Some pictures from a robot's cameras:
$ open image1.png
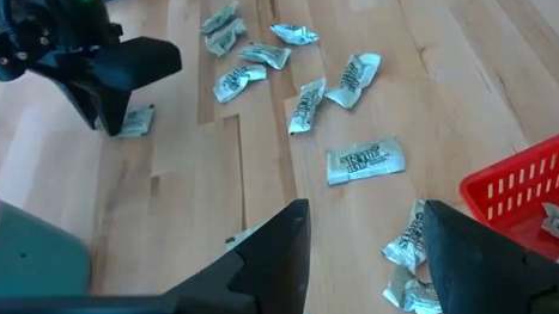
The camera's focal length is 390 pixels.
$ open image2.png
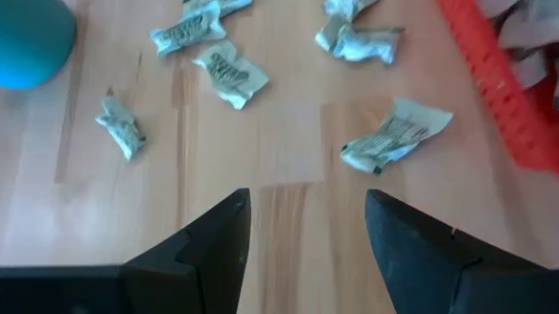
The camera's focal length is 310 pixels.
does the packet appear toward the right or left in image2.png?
Right.
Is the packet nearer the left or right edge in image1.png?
Right.
